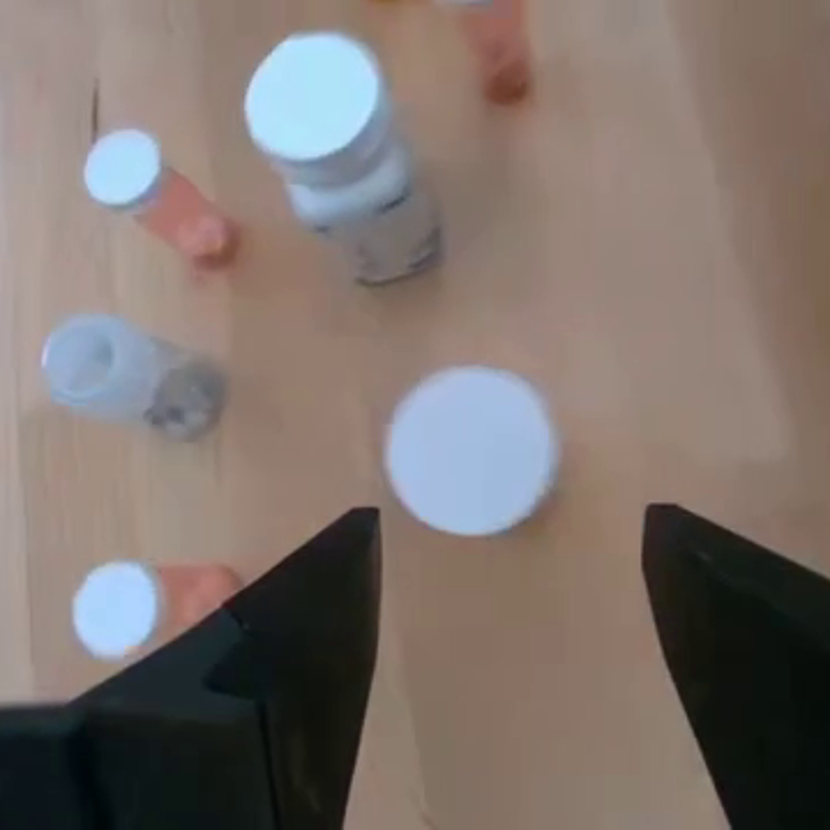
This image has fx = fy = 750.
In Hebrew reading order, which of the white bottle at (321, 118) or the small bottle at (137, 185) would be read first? The white bottle.
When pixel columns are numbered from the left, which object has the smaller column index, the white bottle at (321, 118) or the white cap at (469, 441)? The white bottle.
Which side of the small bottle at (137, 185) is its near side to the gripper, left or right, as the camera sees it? Right.
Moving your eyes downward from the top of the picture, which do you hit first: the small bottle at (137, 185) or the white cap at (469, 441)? The small bottle.
